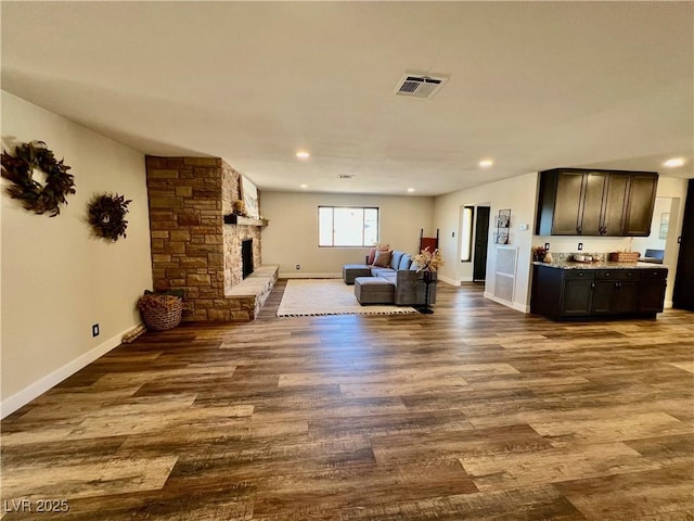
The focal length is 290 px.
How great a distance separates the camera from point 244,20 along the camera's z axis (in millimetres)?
1371

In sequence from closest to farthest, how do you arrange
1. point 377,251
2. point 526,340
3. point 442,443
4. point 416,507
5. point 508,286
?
point 416,507
point 442,443
point 526,340
point 508,286
point 377,251

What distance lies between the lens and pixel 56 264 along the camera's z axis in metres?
2.56

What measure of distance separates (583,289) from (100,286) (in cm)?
656

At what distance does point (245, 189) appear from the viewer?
18.4 feet

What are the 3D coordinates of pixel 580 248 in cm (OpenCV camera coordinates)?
(417, -22, 509)

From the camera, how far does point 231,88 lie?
204cm

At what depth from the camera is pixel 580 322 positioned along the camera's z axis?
4.53 meters

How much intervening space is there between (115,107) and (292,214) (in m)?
5.59

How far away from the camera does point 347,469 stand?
67.1 inches

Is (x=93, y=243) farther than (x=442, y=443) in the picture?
Yes

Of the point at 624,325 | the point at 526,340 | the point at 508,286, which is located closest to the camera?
the point at 526,340

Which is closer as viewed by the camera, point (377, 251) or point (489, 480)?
point (489, 480)

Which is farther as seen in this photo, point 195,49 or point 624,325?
point 624,325

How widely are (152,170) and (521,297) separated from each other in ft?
20.6

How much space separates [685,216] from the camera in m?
5.24

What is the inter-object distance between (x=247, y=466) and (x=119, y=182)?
3.53 meters

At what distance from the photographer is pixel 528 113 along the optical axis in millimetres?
2395

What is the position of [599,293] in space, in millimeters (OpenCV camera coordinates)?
(4004, 525, 4535)

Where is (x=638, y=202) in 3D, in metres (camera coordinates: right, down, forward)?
(4.95, -0.99, 4.86)

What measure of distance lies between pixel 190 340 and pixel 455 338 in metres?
3.45

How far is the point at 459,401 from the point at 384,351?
1.10 m

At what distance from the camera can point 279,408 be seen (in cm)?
227
